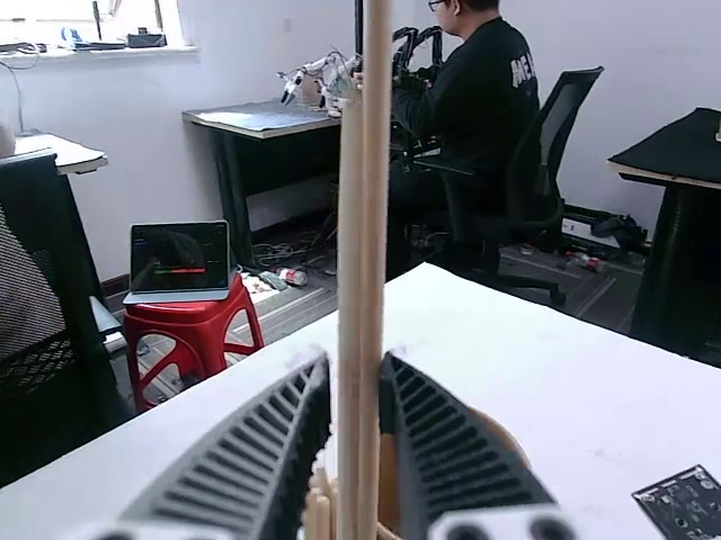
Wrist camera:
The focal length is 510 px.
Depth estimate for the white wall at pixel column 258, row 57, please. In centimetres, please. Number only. 220.5
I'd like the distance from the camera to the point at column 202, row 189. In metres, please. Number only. 2.195
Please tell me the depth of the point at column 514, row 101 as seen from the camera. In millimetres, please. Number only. 1392
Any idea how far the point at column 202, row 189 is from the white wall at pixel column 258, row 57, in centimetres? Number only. 61.6
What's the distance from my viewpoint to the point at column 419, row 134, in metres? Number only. 1.454
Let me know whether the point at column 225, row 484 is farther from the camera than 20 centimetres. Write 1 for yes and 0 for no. 0
